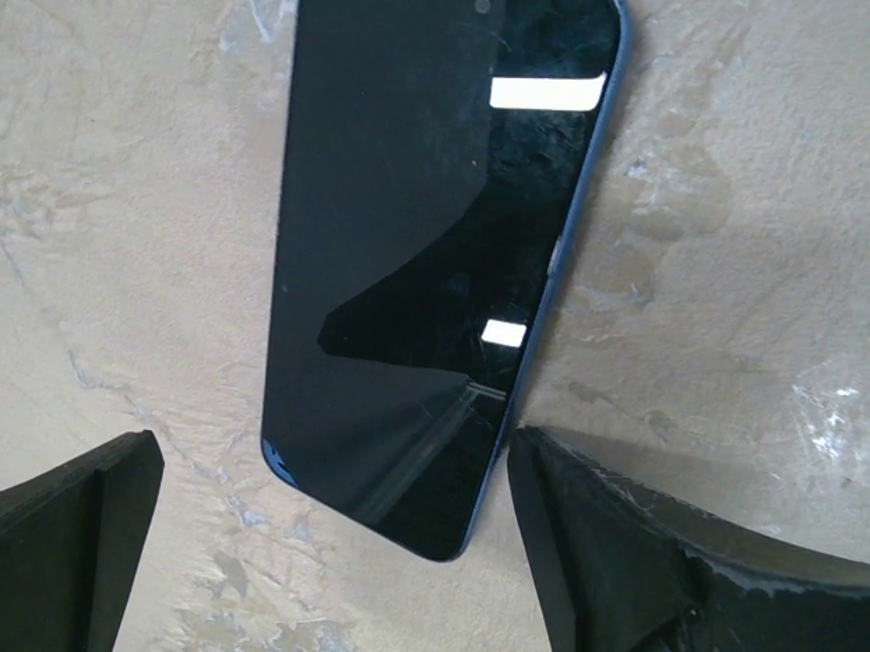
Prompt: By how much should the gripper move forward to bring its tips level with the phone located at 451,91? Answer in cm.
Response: Still 3.8 cm.

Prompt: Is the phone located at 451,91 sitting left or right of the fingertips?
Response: From what I can see, right.

